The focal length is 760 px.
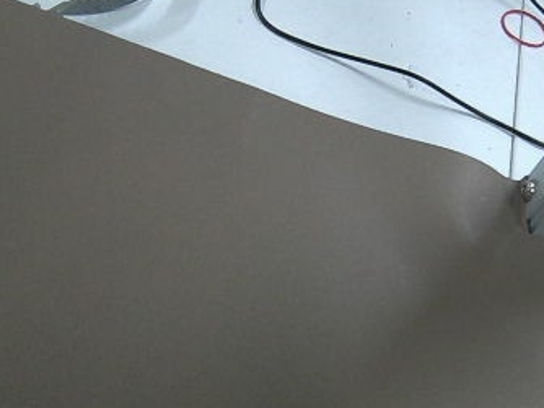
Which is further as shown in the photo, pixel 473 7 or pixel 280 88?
pixel 473 7

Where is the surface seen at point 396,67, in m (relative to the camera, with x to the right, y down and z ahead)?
(0.088, -0.096, 0.532)

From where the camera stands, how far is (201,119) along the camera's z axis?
316mm

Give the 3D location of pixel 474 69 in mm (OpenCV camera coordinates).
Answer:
(149, -100, 552)

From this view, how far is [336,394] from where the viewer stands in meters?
0.256

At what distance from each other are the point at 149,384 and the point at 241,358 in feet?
0.104

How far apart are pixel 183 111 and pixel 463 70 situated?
0.973ft

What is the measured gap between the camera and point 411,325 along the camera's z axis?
10.98 inches

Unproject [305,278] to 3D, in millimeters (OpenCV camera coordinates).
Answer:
(12, 28, 281)

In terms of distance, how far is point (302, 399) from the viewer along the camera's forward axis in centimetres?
25.2

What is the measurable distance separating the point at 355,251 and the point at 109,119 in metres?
0.108

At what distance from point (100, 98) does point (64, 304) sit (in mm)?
92

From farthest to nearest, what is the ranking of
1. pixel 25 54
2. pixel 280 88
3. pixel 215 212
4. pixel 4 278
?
pixel 280 88 > pixel 25 54 > pixel 215 212 > pixel 4 278

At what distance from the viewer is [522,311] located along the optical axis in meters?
0.295

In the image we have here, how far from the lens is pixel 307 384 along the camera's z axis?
0.256m

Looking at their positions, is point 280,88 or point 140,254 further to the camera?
point 280,88

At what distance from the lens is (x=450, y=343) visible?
278 millimetres

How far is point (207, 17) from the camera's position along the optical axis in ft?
1.694

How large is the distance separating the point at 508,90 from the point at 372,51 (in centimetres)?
10.6

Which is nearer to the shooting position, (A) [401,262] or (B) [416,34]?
(A) [401,262]

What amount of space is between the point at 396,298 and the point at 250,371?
0.066 m

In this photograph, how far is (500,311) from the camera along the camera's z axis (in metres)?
0.292

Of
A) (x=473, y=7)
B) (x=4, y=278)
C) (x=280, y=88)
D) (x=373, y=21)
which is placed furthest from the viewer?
(x=473, y=7)
